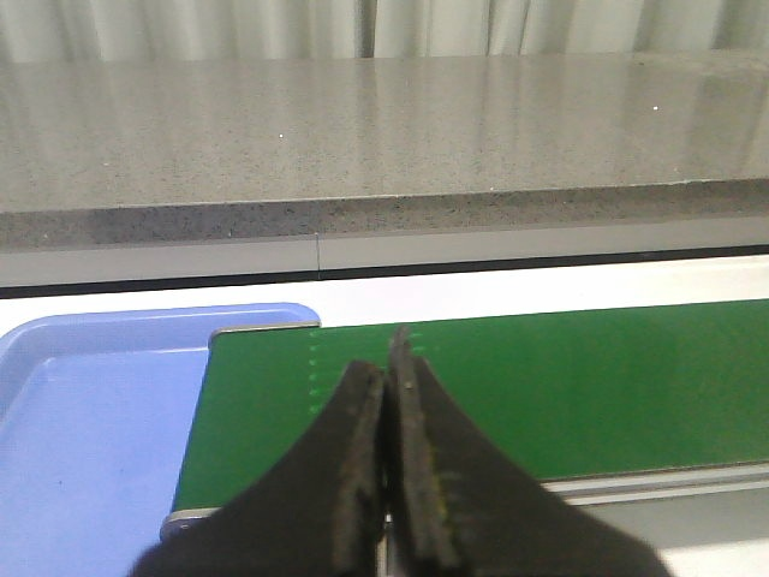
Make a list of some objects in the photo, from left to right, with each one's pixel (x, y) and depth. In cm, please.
- blue plastic tray: [96, 410], 45.1 cm
- green board: [597, 392], 37.4 cm

